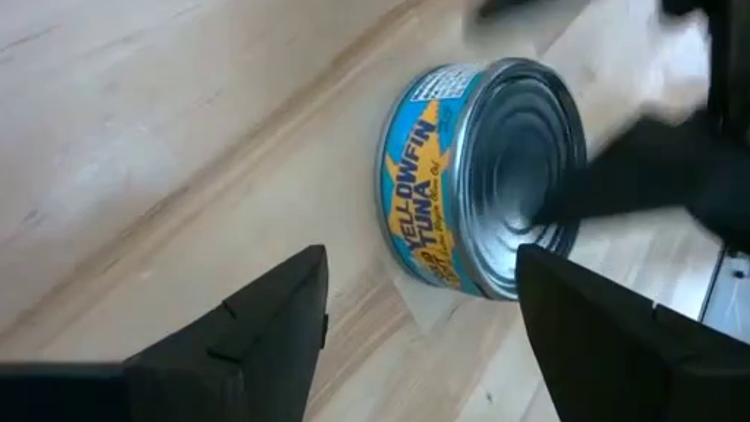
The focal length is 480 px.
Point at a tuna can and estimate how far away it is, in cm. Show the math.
Pixel: (482, 144)
Opposite edges: (466, 292), (492, 65)
Size in pixels = √((492 − 466)² + (292 − 65)²) = 228 px
True size ≈ 6.8 cm
Distance from the camera = focal length × true size / size in pixels = 480 × 6.8 / 228 = 14.3 cm
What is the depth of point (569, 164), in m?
0.156
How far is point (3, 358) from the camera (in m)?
0.093
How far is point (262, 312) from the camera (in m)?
0.071
